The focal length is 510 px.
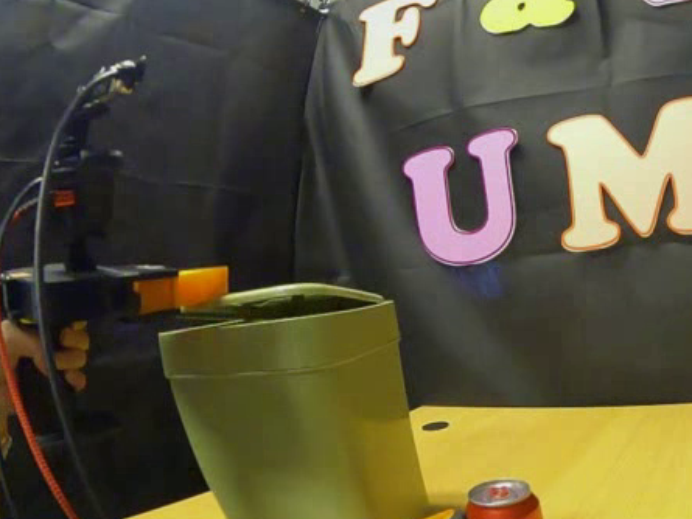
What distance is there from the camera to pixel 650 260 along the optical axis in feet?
2.56

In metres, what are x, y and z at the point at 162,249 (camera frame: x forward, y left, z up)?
(1.157, 0.446, 0.041)

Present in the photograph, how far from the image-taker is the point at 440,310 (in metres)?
1.11

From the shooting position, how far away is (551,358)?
3.011 feet

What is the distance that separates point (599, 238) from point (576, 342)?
23.2cm

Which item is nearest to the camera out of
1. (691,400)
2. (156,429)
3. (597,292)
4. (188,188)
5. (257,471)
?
(257,471)

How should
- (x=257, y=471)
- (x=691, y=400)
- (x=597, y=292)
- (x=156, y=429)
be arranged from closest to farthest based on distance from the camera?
(x=257, y=471) < (x=691, y=400) < (x=597, y=292) < (x=156, y=429)

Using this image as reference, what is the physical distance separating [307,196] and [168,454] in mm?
776

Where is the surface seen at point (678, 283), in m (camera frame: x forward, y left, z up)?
(0.741, -0.563, -0.035)

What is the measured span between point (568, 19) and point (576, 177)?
1.373ft

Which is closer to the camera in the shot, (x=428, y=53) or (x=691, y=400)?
(x=691, y=400)

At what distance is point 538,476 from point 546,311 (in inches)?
18.29

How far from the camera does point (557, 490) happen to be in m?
0.48

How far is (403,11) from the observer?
1.22m

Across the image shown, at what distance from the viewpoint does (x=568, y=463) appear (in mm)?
551

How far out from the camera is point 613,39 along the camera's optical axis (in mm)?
852

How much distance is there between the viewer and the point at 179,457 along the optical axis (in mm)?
1066

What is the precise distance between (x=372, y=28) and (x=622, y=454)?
4.197ft

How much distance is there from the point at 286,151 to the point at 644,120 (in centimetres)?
86.3

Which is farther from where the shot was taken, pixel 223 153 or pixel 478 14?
pixel 223 153

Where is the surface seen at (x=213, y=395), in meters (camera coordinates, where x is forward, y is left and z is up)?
(0.412, 0.120, -0.119)

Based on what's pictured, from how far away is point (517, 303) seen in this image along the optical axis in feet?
3.21

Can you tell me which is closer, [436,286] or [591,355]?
[591,355]
